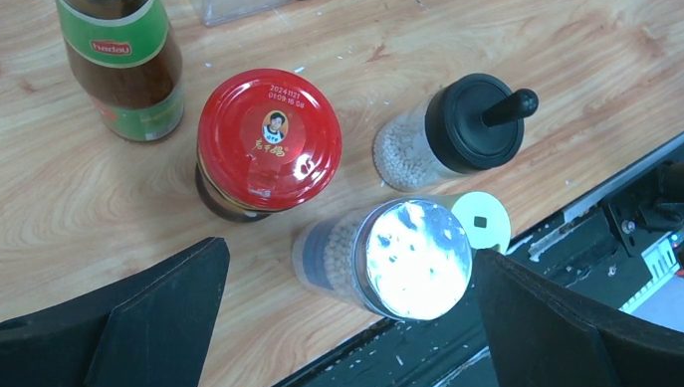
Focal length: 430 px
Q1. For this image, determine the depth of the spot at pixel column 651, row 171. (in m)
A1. 0.466

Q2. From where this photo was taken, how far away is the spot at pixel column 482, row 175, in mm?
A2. 396

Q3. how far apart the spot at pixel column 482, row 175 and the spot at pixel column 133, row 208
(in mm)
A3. 292

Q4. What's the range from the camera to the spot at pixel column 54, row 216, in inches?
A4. 11.0

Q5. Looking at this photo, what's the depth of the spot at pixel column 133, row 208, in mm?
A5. 297

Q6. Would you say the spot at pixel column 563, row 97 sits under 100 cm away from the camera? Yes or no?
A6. Yes.

